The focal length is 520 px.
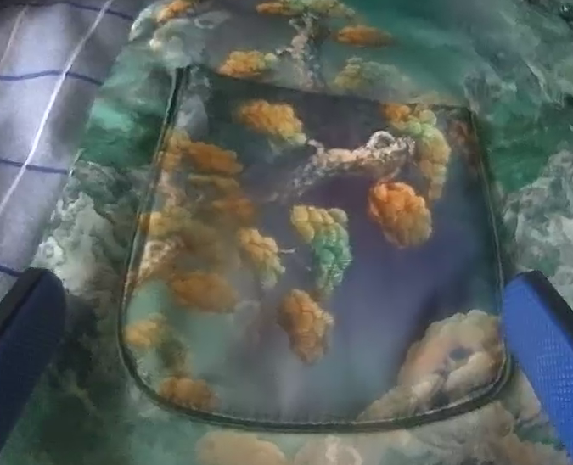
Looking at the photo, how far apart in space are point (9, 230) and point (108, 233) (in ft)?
0.178

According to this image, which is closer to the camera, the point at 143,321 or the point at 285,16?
the point at 143,321

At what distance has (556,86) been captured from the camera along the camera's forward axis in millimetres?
249

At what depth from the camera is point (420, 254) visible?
19.6 cm

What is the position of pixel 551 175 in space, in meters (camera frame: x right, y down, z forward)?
(0.123, -0.022, 0.219)

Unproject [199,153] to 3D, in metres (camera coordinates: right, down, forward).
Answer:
(-0.035, -0.032, 0.207)

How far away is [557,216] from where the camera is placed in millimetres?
208

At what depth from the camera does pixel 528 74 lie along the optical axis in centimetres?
25.1

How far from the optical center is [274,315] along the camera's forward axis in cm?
18.2

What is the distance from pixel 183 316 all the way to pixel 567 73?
0.786ft

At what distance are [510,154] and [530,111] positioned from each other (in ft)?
0.112

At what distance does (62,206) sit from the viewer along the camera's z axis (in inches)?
7.52

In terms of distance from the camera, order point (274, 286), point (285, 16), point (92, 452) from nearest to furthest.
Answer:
point (92, 452), point (274, 286), point (285, 16)

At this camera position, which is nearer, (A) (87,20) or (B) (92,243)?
(B) (92,243)

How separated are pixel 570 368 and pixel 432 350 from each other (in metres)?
0.093

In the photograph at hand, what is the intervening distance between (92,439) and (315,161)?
0.449 feet

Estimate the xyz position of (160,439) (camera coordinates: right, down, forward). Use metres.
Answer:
(-0.040, 0.070, 0.161)

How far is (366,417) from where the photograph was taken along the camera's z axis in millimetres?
168

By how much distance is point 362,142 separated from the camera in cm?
21.8

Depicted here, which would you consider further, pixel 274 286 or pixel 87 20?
pixel 87 20

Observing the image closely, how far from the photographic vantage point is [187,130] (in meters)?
0.212

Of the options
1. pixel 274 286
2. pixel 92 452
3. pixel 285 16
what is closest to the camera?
pixel 92 452

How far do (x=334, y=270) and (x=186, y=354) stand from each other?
0.061 metres
